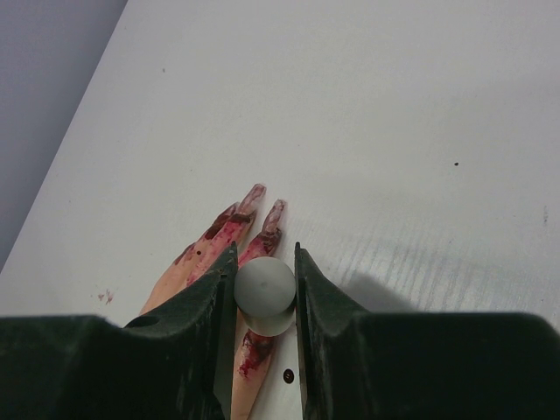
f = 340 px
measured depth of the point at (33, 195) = 55.3 cm
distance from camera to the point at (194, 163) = 27.5 cm
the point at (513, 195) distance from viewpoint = 13.5 cm
